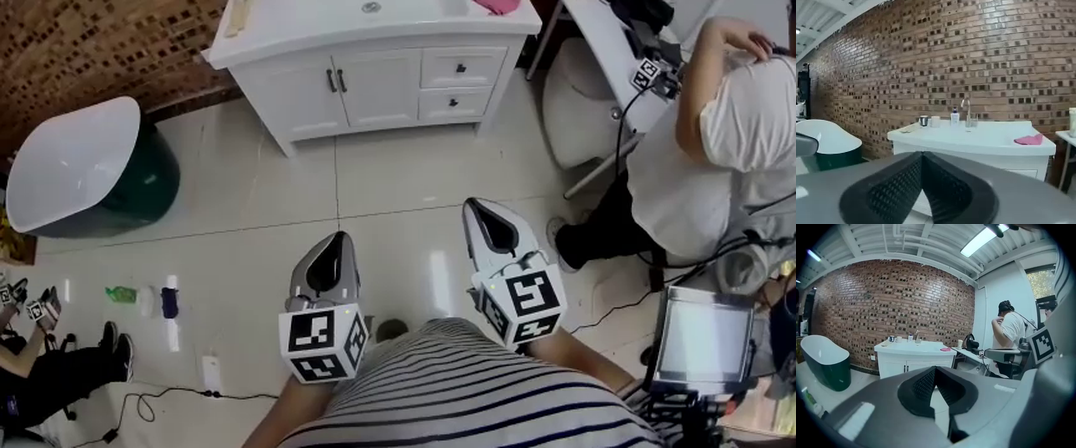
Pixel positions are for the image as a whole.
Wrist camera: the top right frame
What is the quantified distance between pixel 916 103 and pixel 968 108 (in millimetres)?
541

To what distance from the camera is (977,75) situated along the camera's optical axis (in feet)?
3.674

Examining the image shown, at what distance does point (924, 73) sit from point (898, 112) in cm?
54.4

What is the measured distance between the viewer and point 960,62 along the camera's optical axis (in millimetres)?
1156

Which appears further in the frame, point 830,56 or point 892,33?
point 830,56

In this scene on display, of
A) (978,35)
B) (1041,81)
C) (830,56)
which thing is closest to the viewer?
(1041,81)

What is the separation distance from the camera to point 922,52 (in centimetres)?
127.7

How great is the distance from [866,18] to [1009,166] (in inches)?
95.33

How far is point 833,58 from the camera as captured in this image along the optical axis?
1.958m

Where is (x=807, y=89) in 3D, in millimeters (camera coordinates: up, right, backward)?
(358, -2819, -2109)

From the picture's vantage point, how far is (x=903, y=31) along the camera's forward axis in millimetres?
1332

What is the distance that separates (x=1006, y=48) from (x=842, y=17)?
290.2 cm

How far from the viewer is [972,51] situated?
1.102 meters

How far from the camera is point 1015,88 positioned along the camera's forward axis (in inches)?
40.19

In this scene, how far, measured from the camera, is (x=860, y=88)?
1701 mm

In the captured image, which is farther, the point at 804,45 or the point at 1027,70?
the point at 804,45

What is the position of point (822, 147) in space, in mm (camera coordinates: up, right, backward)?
(-460, -1268, -1201)
